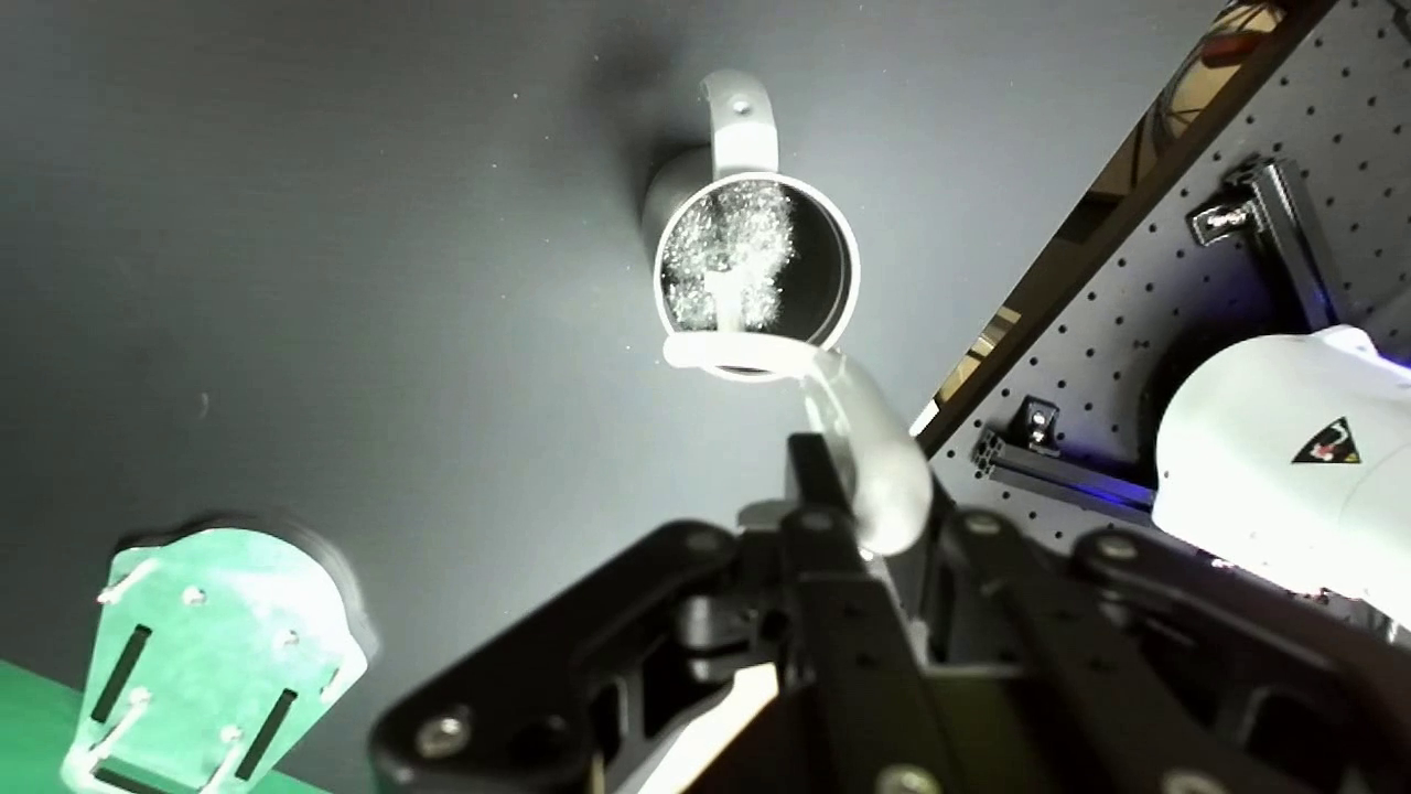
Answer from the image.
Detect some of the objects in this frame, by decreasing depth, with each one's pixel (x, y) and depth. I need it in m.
1. black metal bracket: [1036, 419], 0.595 m
2. grey perforated metal board: [1338, 107], 0.546 m
3. black metal bracket: [1269, 201], 0.536 m
4. white robot device: [1283, 459], 0.489 m

